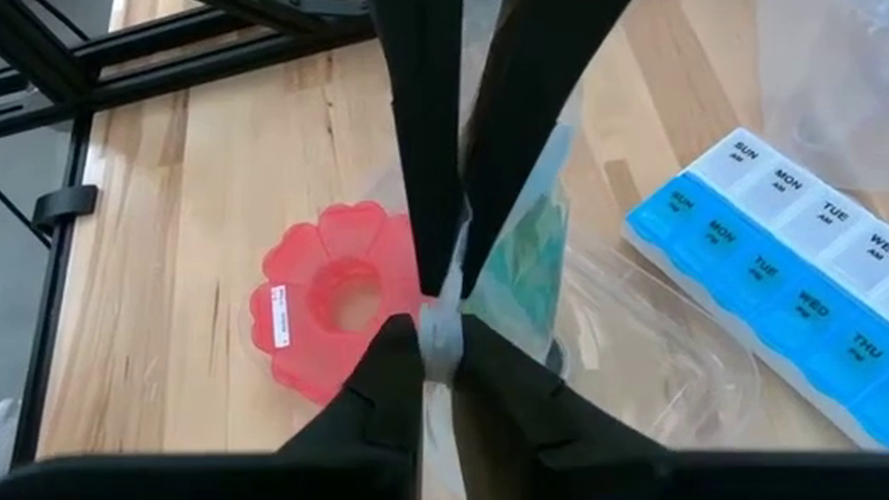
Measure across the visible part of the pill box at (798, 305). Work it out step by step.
Physical span ≈ 9.1 cm
Edge pixels: (756, 354), (875, 218)
Span in pixels = sqrt((875 - 756)^2 + (354 - 218)^2) = 181 px
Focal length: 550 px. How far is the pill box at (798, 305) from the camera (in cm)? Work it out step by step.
Depth = focal length * physical span / span in pixels = 550 * 9.1 / 181 = 27.7 cm
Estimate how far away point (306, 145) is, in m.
0.429
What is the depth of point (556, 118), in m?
0.092
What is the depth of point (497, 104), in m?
0.091
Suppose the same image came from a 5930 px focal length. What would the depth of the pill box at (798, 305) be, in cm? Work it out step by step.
Depth = focal length * physical span / span in pixels = 5930 * 9.1 / 181 = 298.1 cm
